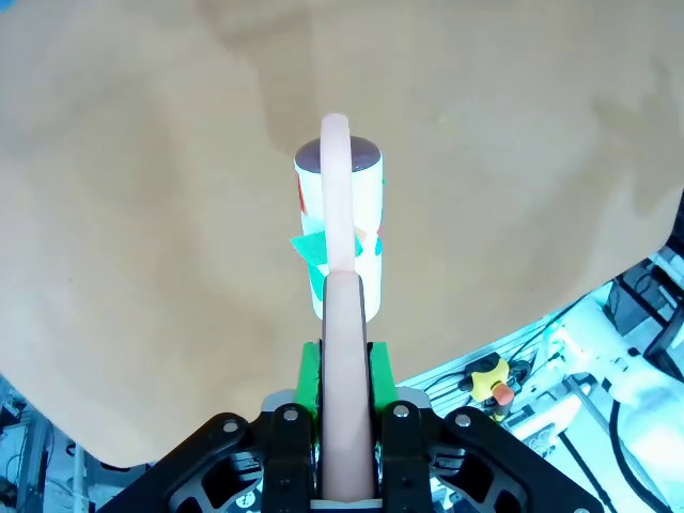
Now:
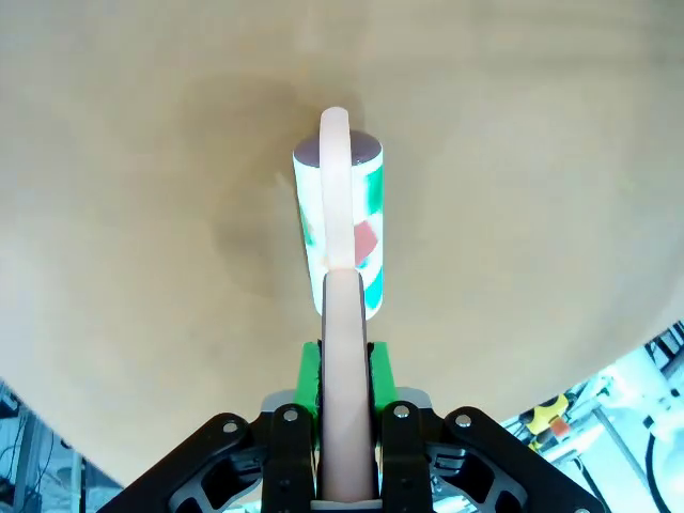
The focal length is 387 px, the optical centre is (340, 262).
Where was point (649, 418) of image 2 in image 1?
[606, 381]
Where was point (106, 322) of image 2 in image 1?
[18, 273]
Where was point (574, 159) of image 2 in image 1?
[342, 102]
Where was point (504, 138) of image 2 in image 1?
[251, 98]
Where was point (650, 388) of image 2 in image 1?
[604, 349]
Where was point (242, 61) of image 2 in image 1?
[56, 93]
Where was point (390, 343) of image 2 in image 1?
[219, 283]
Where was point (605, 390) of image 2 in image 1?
[559, 355]
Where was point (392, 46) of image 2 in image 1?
[139, 58]
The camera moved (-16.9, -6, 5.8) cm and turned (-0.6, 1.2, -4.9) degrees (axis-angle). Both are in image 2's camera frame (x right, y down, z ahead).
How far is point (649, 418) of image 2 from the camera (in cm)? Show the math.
Match in image 1: (606, 381)
Lens distortion: too large to triangulate
Depth ≈ 63.0 cm
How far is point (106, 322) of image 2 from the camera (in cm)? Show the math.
Match in image 1: (18, 273)
Lens distortion: too large to triangulate
Depth ≈ 22.4 cm
